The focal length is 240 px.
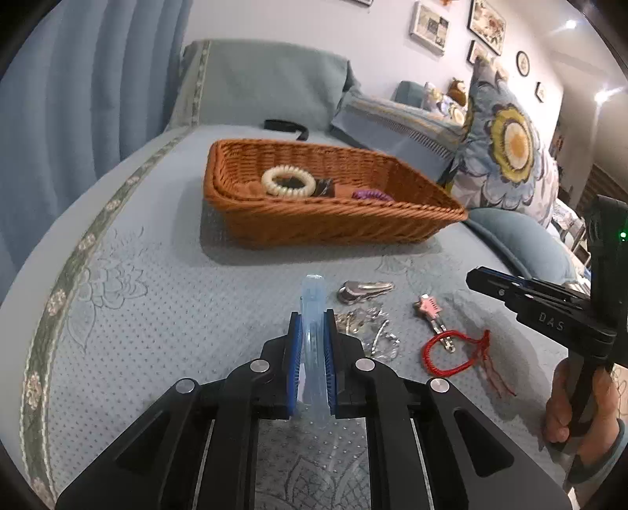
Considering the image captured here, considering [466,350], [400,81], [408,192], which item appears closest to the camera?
[466,350]

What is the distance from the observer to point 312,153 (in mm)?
324

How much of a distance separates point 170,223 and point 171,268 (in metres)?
0.073

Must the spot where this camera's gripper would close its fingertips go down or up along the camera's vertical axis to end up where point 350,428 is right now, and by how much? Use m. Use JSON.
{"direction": "down", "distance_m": 0.060}

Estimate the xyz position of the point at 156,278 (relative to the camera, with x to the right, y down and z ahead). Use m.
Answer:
(-0.126, 0.015, 0.164)

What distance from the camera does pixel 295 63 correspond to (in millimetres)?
840

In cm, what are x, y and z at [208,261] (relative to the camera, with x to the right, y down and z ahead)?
(-8.9, 0.2, 19.1)

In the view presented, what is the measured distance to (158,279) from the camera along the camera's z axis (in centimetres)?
16.4

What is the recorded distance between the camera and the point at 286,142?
0.306m

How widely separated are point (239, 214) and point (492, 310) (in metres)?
0.275

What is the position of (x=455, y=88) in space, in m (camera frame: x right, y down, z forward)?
(0.991, -1.196, 1.142)

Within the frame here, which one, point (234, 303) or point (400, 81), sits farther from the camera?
point (400, 81)

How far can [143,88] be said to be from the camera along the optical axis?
0.477 m

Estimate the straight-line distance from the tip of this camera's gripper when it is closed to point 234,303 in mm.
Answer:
66

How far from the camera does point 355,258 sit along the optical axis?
234mm

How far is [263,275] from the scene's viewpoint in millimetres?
192

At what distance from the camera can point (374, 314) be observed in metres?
0.181

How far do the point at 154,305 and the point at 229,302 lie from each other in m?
0.059

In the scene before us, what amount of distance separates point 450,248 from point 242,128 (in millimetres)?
825

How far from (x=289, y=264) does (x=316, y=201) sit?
62mm

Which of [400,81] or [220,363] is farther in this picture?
[400,81]

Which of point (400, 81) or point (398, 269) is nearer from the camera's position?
point (398, 269)

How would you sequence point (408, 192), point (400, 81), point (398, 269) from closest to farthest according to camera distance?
point (398, 269), point (408, 192), point (400, 81)

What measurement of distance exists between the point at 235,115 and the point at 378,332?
106.0 centimetres

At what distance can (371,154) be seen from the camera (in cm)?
35.9

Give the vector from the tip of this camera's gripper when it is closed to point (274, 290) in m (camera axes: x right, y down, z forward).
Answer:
(-0.030, -0.011, 0.051)

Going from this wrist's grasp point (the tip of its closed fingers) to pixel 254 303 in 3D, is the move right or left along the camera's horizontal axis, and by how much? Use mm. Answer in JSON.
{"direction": "left", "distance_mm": 43}
